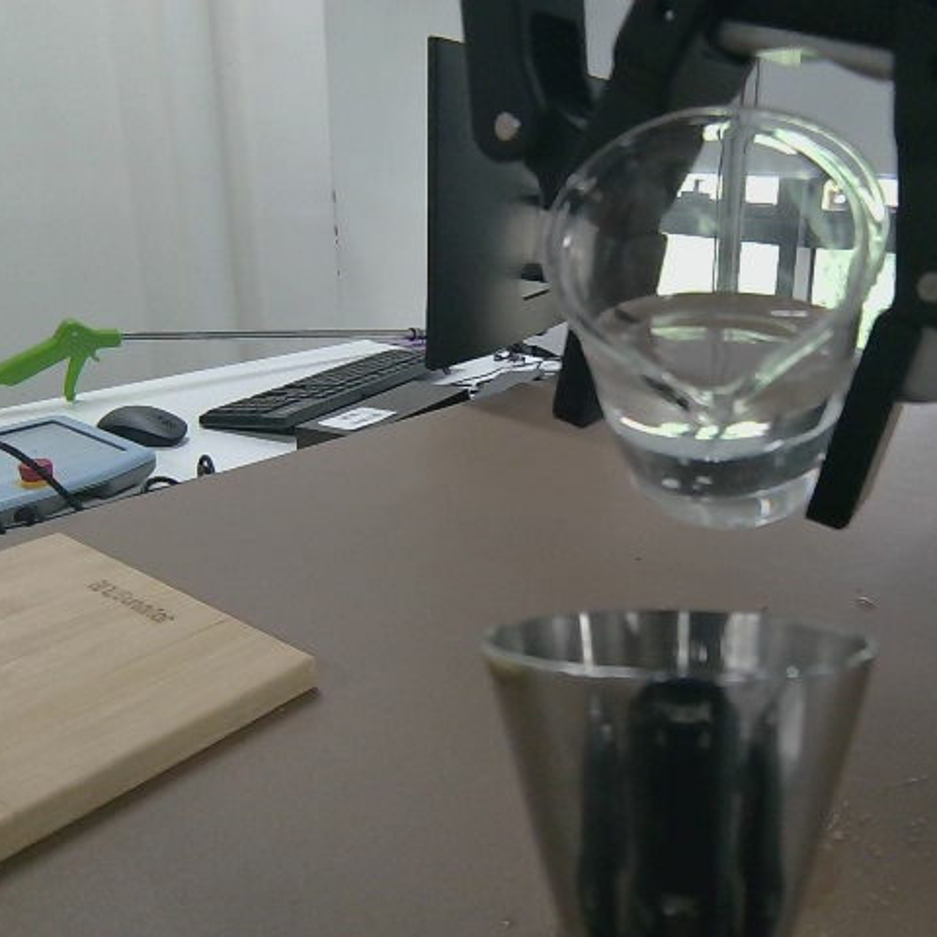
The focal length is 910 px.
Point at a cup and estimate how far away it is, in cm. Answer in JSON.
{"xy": [715, 244], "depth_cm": 14.8}
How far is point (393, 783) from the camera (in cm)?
37.7
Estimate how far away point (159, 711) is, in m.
0.390
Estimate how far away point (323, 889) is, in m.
0.323
